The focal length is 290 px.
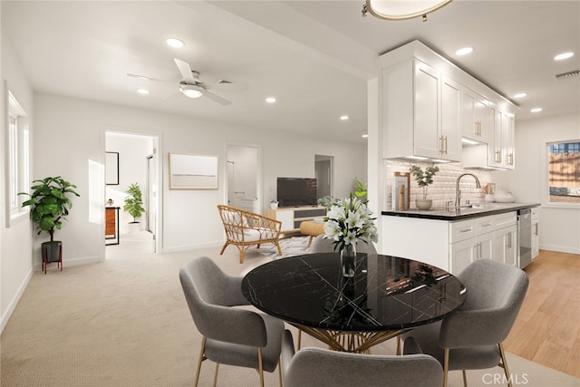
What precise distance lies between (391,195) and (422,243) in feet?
2.06

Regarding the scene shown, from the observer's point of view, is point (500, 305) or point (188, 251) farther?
point (188, 251)

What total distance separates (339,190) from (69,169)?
6602 mm

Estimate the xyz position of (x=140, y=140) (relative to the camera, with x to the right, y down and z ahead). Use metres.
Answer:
(-4.17, -1.47, 8.09)

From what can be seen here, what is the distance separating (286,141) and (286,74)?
12.2 ft

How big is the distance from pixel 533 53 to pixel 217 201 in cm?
532

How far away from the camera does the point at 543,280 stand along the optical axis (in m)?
3.76

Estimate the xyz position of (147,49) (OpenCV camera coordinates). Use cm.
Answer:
(-143, -144, 289)

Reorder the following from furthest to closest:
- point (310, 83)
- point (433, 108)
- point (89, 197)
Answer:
point (89, 197) → point (310, 83) → point (433, 108)

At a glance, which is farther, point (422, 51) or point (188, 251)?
point (188, 251)

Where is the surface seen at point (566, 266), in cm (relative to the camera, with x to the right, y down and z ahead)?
(421, 112, 439)

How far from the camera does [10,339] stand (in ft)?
7.51

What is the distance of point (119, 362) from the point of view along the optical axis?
2.01 metres

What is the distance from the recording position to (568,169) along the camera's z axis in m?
5.41

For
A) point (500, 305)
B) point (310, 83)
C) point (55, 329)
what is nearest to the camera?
point (500, 305)

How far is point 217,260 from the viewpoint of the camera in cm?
485

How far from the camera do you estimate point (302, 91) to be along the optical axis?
418cm

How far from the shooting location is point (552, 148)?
5594 millimetres

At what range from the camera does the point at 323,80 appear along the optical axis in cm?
378

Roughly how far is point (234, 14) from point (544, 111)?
587 centimetres

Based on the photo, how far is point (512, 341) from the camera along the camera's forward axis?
229 centimetres

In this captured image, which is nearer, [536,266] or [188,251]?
[536,266]

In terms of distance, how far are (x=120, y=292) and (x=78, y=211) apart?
6.65 ft
